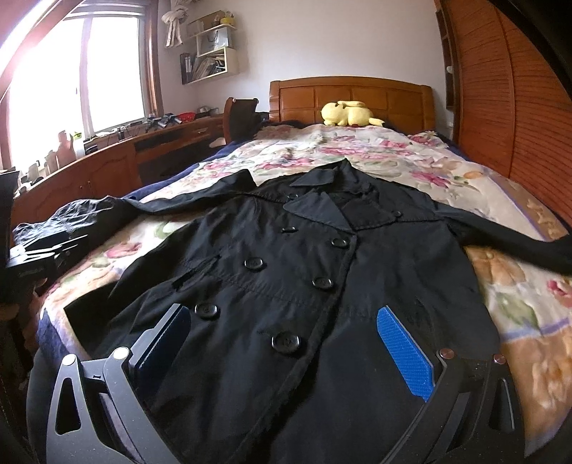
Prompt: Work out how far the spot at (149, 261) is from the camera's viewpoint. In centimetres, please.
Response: Roughly 30.7 centimetres

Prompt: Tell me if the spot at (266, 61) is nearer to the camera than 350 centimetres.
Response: Yes

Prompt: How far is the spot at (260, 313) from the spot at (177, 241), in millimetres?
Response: Roughly 222 millimetres

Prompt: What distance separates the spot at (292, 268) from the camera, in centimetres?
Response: Roughly 32.7 centimetres

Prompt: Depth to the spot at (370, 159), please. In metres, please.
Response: Roughly 0.864 metres

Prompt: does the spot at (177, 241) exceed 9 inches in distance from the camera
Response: Yes

